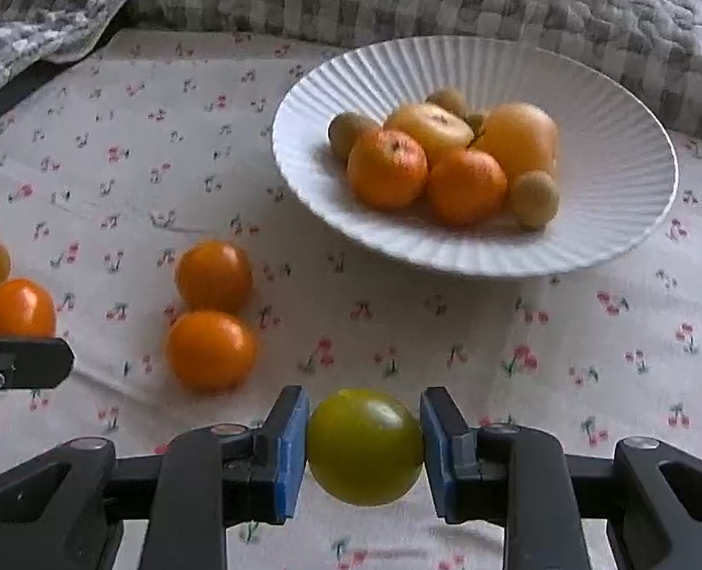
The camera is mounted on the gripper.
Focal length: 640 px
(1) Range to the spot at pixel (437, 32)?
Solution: Somewhere near 42.5 cm.
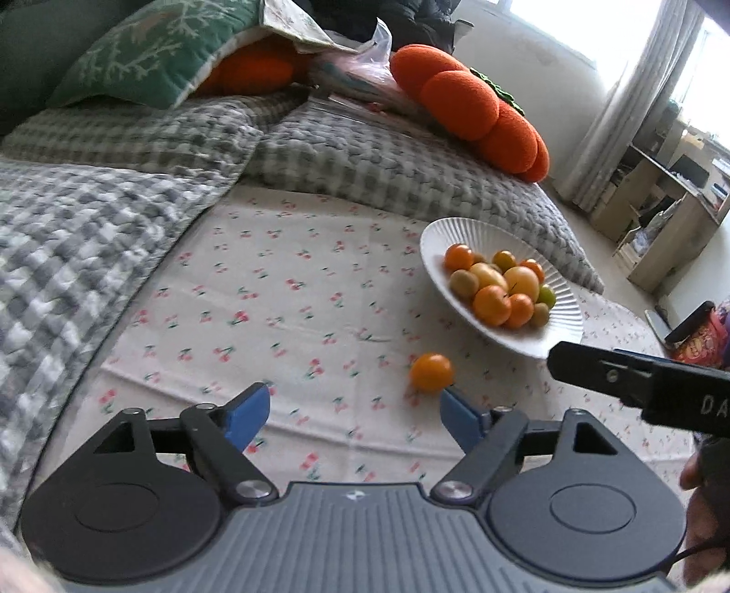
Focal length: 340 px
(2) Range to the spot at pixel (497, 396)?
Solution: Somewhere near 28.7 cm.
